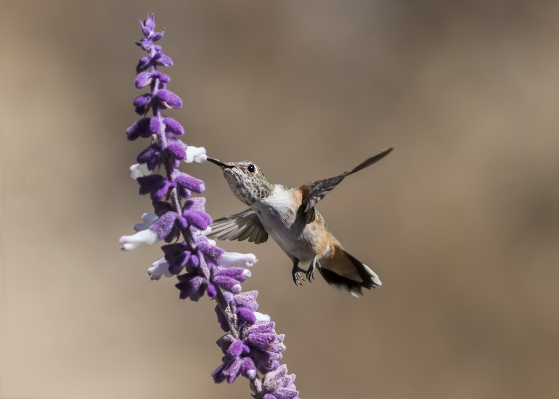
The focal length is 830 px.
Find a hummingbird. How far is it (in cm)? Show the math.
Pixel: (293, 225)
Edges: (207, 159), (382, 283)
Size in the image = sqrt((382 - 207)^2 + (283 - 159)^2) = 214 px
Real size ≈ 9.0 cm
Distance = focal length * real size / size in the image = 830 * 9.0 / 214 = 34.9 cm
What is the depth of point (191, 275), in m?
0.248
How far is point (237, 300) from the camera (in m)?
0.251
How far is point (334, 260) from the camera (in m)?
0.373
